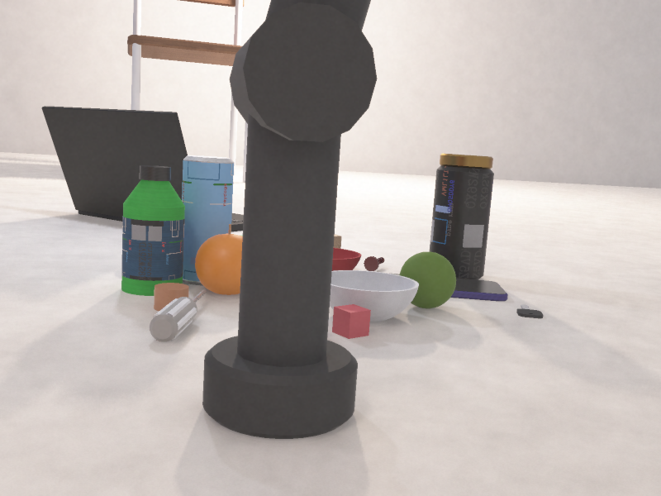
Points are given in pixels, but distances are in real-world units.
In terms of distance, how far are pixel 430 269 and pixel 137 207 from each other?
28.5cm

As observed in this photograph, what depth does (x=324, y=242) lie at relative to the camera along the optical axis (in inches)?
14.63

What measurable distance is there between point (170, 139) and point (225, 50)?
1.37 meters

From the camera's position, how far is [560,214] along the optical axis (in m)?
1.93

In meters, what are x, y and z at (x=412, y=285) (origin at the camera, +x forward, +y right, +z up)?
(0.639, 0.077, -0.035)

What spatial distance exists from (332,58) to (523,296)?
50.8cm

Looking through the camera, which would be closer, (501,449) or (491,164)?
(501,449)

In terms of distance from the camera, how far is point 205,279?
66.2cm

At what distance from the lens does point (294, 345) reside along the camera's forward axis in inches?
14.65

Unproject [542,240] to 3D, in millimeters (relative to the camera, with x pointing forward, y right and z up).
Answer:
(1309, 407, 15)

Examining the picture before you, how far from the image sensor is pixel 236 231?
114.6 cm

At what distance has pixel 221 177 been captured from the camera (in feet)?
2.31

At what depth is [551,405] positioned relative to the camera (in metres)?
0.44

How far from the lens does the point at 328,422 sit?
0.37 m

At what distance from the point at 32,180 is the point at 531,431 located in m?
1.78

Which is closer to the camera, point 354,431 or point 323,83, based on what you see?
point 323,83

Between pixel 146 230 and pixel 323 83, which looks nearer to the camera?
pixel 323 83
